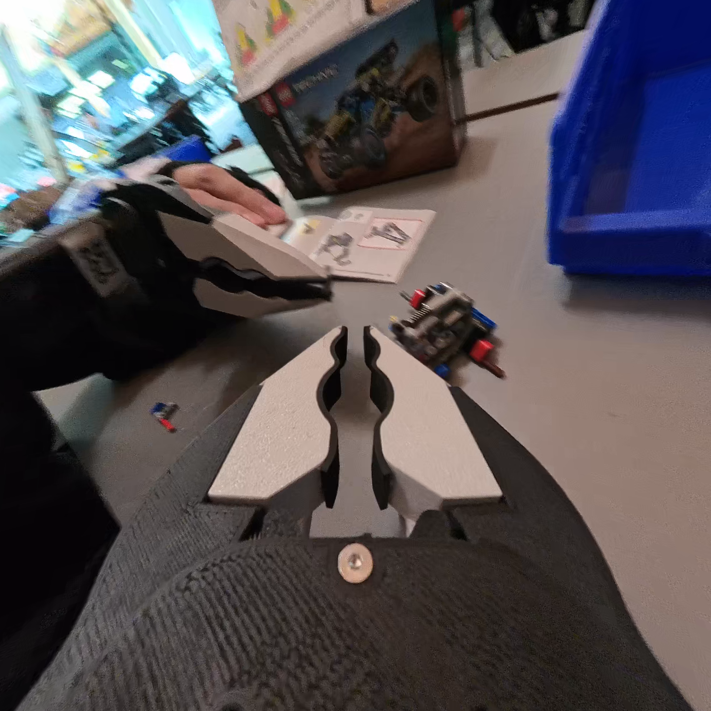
Camera-to-point at (43, 328) range? Don't use digits.
one hundred sixty-four millimetres
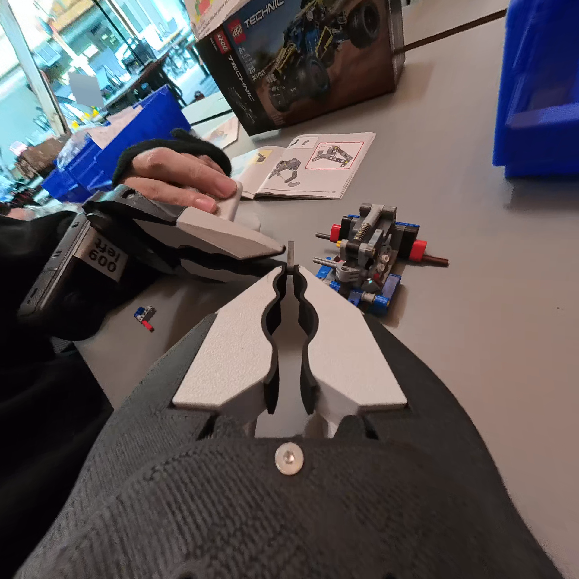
Camera-to-point at (162, 239) range? Don't use digits.
one hundred seventy-one millimetres
